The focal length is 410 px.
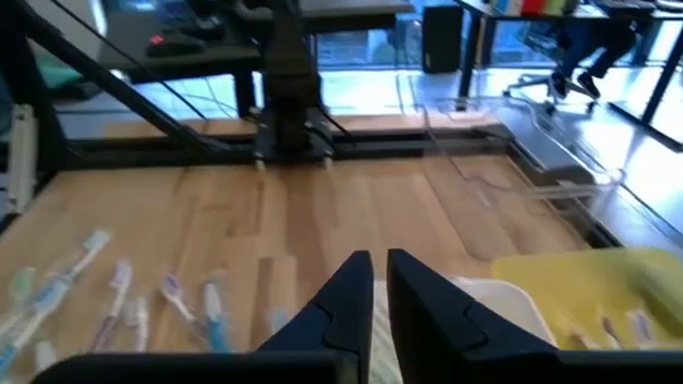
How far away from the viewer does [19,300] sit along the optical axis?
1.299ft

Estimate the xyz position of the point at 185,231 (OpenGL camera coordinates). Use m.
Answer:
(-0.195, -0.049, -0.513)

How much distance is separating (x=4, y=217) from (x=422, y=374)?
2.110 ft

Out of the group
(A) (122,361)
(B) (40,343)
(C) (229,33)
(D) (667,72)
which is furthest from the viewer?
(D) (667,72)

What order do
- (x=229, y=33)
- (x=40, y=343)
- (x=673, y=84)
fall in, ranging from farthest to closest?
1. (x=673, y=84)
2. (x=229, y=33)
3. (x=40, y=343)

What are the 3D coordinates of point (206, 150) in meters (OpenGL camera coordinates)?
(-0.212, 0.065, -0.640)

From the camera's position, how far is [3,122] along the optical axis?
2633 millimetres

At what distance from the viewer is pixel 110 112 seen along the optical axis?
2.850 meters

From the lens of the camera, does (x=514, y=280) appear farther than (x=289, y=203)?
No

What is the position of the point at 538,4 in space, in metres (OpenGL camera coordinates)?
(1.007, 0.959, -2.064)

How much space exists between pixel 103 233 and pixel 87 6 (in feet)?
10.359

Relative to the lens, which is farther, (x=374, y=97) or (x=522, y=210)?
(x=374, y=97)

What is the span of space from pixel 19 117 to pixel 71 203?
5.61 inches

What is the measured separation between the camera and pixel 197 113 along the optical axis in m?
0.791

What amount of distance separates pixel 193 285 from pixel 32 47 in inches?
15.70

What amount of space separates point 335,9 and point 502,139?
0.571m

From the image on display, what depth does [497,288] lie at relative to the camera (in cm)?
33.0

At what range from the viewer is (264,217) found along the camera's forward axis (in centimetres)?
53.8

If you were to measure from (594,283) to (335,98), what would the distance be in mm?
2740

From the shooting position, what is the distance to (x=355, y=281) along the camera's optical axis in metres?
0.083

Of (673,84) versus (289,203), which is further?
(673,84)

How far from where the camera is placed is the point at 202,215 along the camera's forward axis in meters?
0.539

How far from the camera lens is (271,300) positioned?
422 millimetres
